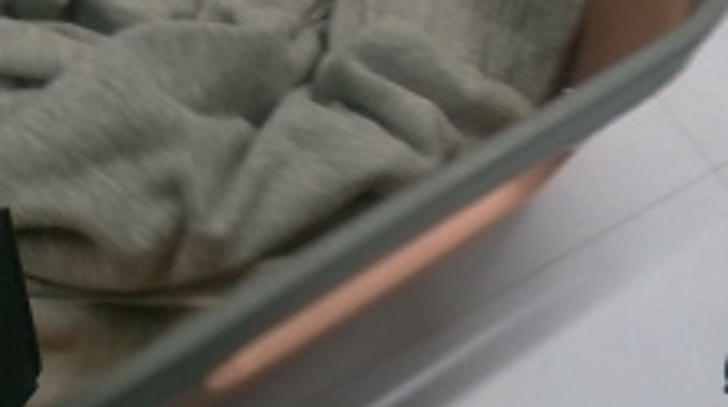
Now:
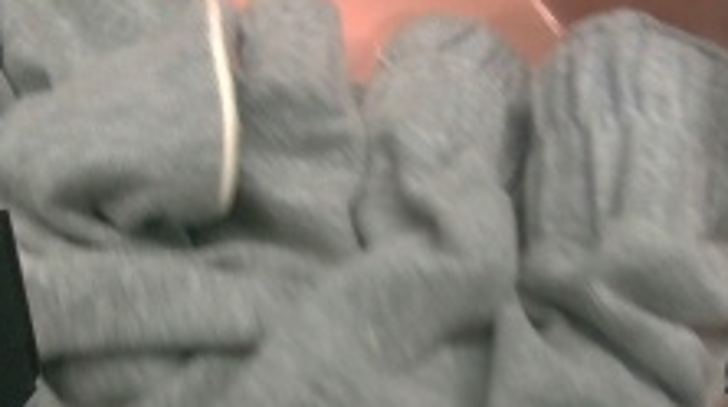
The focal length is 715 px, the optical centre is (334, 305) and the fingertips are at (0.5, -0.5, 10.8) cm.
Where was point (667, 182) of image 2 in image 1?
[425, 8]
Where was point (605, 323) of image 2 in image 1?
[361, 91]
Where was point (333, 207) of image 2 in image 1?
[160, 12]
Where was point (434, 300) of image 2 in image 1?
[216, 52]
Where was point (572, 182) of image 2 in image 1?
[353, 8]
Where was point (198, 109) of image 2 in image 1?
out of view
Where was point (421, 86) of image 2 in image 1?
out of view
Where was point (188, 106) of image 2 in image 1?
out of view
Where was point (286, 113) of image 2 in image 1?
out of view
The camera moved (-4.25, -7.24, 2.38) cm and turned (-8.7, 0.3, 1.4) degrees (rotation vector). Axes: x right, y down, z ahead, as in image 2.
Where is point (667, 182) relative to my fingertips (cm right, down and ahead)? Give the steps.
Match in image 1: (425, 8)
Lens distortion: small
With the camera's turn undone = (425, 8) rotated by (8.7, -0.3, -1.4) degrees = (419, -131)
Disparity in y = -131 − 182 = -313 px
Pixels from centre = -131 − 305 = -436 px
Depth = (focal length × move down − pixels from centre × move ahead) / disparity = (715 × (-7.24) − (-436) × 2.38) / (-313) = (-5176.6 − (-1037.68)) / (-313) = -4138.92 / (-313) = 13.2 cm
Right of the camera = (x − centre x) × depth / focal length = (667 − 334) × 13.2 / 715 = 6.1 cm
Down from the camera = (y − centre y) × depth / focal length = (182 − 305) × 13.2 / 715 = -2.3 cm
From the fingertips = (right, down, depth) − fingertips = (6.1, -2.3, 13.2) − (0.5, -0.5, 10.8) = (5.6, -1.8, 2.4) cm
Between the fingers? no
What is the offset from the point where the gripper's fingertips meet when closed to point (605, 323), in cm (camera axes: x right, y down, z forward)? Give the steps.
Match in image 1: (361, 91)
Lens distortion: small
With the camera's turn undone = (361, 91) rotated by (8.7, -0.3, -1.4) degrees = (352, -34)
Disparity in y = -34 − 323 = -357 px
Pixels from centre = -34 − 305 = -339 px
Depth = (focal length × move down − pixels from centre × move ahead) / disparity = (715 × (-7.24) − (-339) × 2.38) / (-357) = (-5176.6 − (-806.82)) / (-357) = -4369.78 / (-357) = 12.2 cm
Right of the camera = (x − centre x) × depth / focal length = (605 − 334) × 12.2 / 715 = 4.6 cm
Down from the camera = (y − centre y) × depth / focal length = (323 − 305) × 12.2 / 715 = 0.3 cm
From the fingertips = (right, down, depth) − fingertips = (4.6, 0.3, 12.2) − (0.5, -0.5, 10.8) = (4.1, 0.8, 1.4) cm
Between the fingers? maybe
